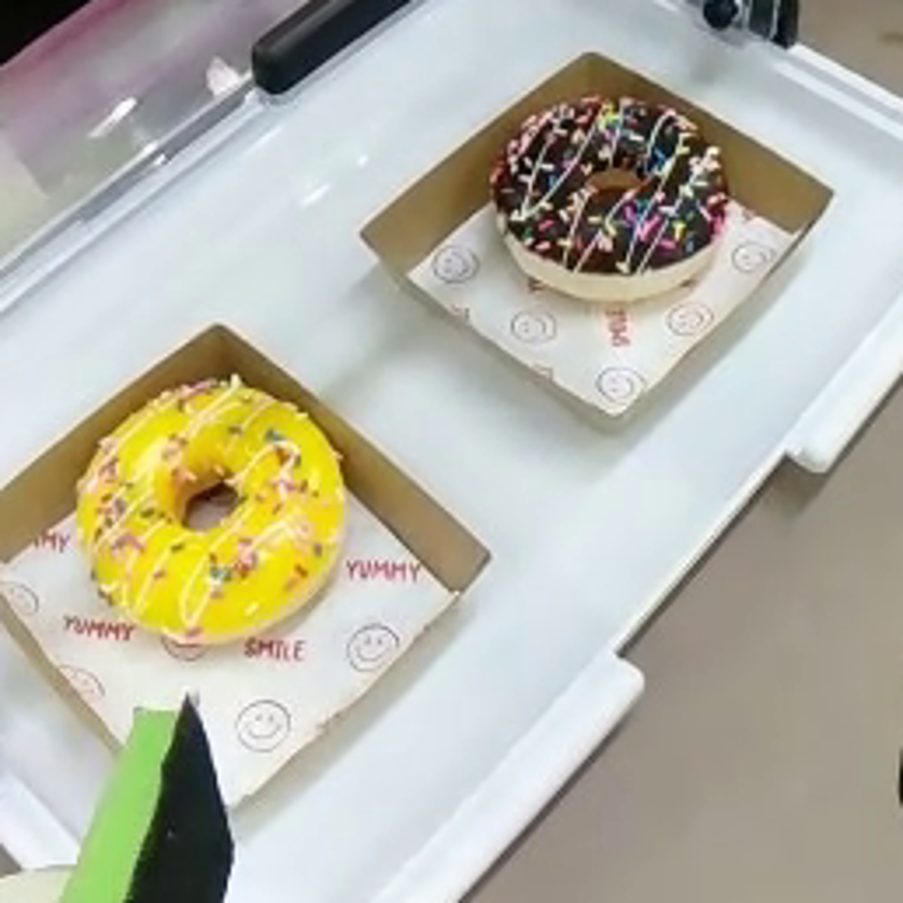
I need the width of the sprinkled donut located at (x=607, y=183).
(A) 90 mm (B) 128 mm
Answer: (A) 90 mm
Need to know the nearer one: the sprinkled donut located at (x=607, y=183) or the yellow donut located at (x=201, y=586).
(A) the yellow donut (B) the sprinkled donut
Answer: (A) the yellow donut
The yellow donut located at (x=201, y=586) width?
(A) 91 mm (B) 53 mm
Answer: (A) 91 mm
